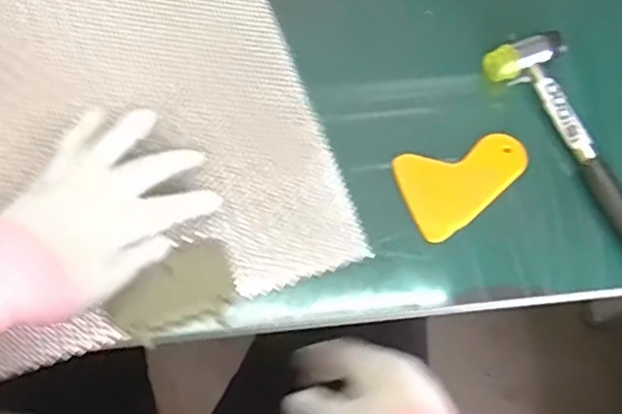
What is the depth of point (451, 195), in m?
0.48
